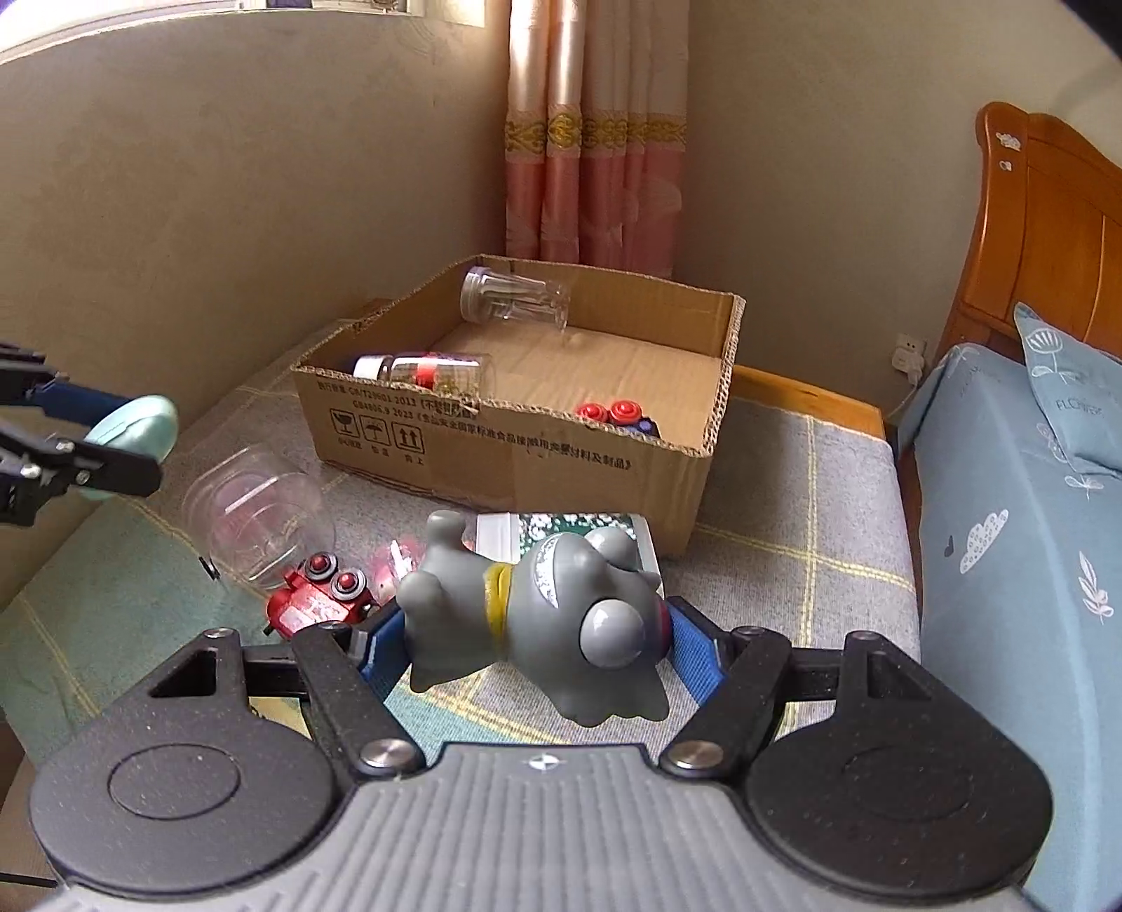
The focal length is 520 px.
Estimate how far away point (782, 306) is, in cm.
121.2
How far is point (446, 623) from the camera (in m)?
0.116
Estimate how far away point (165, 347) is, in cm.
34.8
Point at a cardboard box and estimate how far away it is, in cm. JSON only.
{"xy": [656, 343], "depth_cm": 45.3}
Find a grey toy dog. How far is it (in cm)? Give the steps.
Location: (574, 615)
Opposite edges: (399, 606), (670, 634)
Apparent span = sqrt((670 - 399)**2 + (634 - 606)**2) = 272 px
True span ~ 6.2 cm
Distance = focal length * true span / apparent span = 520 * 6.2 / 272 = 11.9 cm
